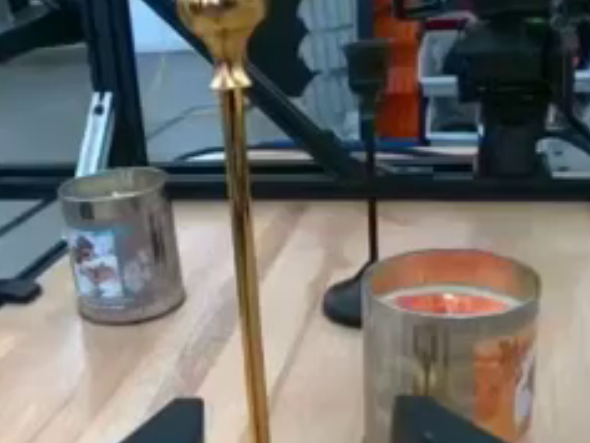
range the surface at (285, 41) to the surface at (581, 207) (cm) ... 327
range the surface at (125, 11) to the surface at (319, 260) (cm) ... 31
range the surface at (324, 364) to the surface at (282, 195) (cm) ... 31
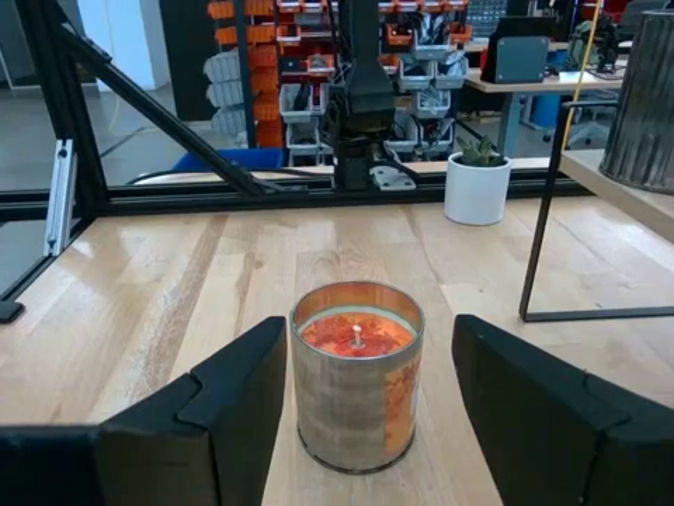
range the surface at (295, 182) to the surface at (553, 302) (cm) ... 38
range the surface at (402, 338) to the surface at (385, 28) (cm) ... 206
range the surface at (471, 439) to the surface at (538, 331) (cm) ... 13
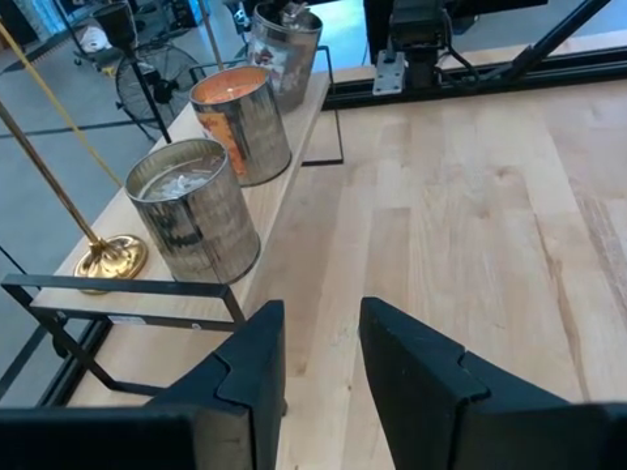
range the surface at (452, 448) to the surface at (611, 133) (cm) ... 67
range the surface at (405, 203) to the surface at (269, 401) (cm) ... 52
range the surface at (20, 90) to the surface at (47, 200) (cm) ... 249
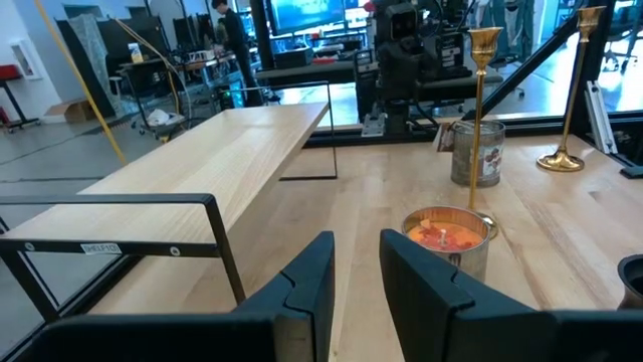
range the surface at (582, 197) to the surface at (282, 29) (cm) ... 91
range the surface at (386, 187) to the surface at (171, 74) (cm) ... 411
range the surface at (460, 158) to the surface at (121, 300) (cm) ... 52
